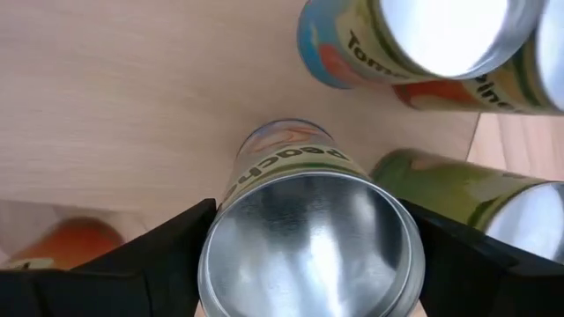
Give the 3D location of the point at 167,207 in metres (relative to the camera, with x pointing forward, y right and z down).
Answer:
(0.192, -0.076, 0.032)

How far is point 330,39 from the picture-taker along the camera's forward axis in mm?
144

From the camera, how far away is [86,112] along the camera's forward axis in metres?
0.173

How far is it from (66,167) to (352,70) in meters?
0.180

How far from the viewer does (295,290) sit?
9.1 cm

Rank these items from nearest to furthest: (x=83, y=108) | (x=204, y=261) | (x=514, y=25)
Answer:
(x=204, y=261) → (x=514, y=25) → (x=83, y=108)

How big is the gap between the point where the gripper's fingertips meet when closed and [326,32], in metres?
0.092

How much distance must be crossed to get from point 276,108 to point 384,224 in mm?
126

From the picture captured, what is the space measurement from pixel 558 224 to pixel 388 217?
103 mm

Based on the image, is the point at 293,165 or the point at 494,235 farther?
the point at 494,235

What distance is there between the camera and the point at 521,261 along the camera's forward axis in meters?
0.061

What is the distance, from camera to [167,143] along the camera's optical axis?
7.31 inches

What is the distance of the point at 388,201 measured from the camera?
8.4 centimetres

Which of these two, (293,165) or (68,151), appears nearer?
(293,165)

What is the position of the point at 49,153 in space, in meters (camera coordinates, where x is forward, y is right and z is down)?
(0.173, -0.141, -0.004)

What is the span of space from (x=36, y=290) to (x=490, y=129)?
0.349 m

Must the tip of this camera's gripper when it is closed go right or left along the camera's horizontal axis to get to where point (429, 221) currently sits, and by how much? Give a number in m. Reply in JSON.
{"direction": "right", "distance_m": 0.034}

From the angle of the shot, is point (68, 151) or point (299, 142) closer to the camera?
point (299, 142)

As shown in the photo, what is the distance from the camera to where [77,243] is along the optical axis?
18.7cm

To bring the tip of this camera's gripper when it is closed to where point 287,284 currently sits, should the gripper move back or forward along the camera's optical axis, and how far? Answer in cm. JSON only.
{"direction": "back", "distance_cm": 1.9}

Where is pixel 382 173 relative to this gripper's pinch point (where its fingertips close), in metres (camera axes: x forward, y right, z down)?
(0.101, 0.065, -0.009)

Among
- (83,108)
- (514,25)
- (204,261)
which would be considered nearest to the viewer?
(204,261)

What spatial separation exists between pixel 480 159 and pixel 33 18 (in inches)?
14.69

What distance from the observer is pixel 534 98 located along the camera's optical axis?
0.399 feet

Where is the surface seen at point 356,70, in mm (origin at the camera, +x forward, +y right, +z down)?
(142, 38, -45)

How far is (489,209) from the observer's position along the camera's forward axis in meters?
0.127

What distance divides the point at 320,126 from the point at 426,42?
0.107 metres
